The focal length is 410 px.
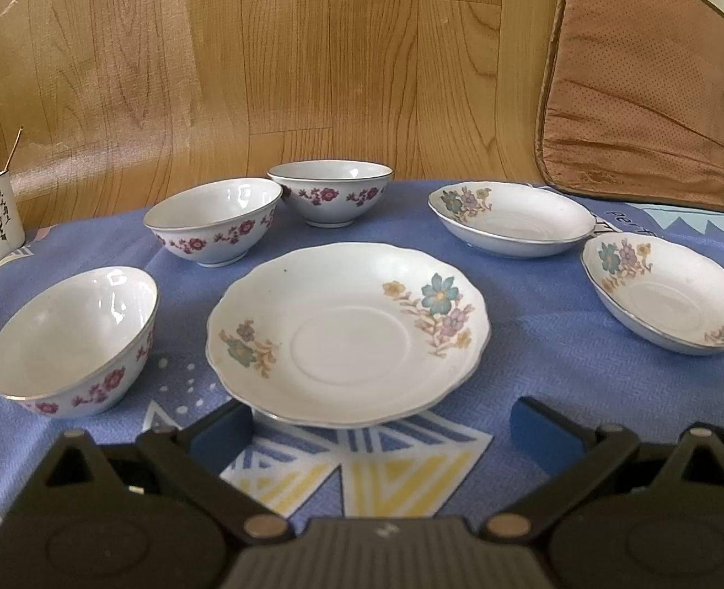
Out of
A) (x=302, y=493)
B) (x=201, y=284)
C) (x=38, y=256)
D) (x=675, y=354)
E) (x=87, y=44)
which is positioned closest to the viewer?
(x=302, y=493)

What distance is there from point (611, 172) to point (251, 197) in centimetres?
39.1

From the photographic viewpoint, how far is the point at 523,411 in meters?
0.125

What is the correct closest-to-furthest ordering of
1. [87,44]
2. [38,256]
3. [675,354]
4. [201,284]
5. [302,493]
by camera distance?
[302,493]
[675,354]
[201,284]
[38,256]
[87,44]

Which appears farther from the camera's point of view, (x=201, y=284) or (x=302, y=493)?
(x=201, y=284)

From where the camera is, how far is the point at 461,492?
120 millimetres

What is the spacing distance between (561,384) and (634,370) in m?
0.040

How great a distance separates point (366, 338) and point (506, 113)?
1.156 feet

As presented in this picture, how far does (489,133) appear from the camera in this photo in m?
0.415

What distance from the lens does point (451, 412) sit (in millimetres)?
150

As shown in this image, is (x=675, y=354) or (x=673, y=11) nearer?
(x=675, y=354)

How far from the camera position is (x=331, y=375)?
167mm

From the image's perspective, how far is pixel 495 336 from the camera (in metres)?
0.181

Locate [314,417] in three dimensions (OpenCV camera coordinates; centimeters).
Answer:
(-1.7, 4.2, 13.5)

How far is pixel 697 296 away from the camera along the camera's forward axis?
19.2 centimetres

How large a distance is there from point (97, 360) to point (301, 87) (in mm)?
334

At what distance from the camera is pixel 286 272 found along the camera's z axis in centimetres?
20.6

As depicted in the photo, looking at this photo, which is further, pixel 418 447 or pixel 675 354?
pixel 675 354

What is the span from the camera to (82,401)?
4.91 inches

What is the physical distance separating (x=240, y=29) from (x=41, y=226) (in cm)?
32.2

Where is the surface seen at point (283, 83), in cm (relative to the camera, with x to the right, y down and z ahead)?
(-8.4, -21.8, 38.1)

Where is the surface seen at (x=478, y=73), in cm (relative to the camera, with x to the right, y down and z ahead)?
(12.2, -23.9, 38.5)

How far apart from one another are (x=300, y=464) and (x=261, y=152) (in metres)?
0.353
